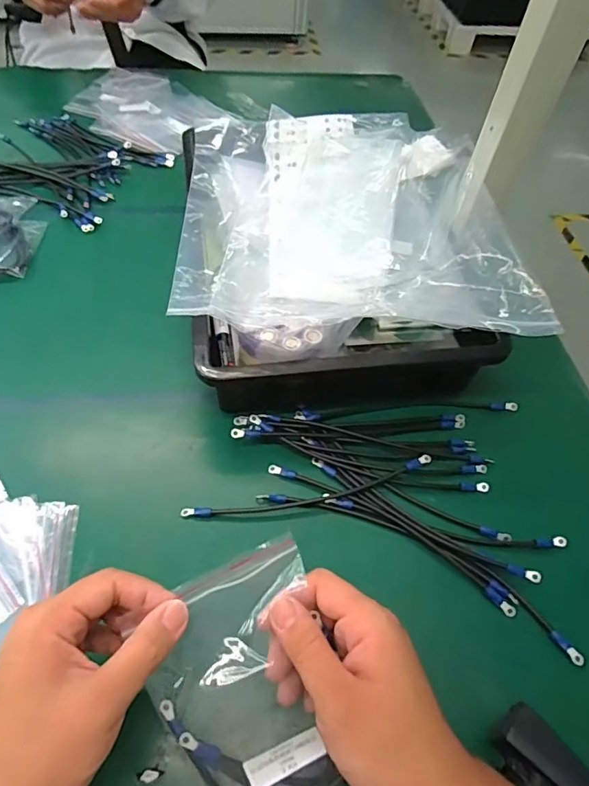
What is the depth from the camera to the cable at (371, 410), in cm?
49.5
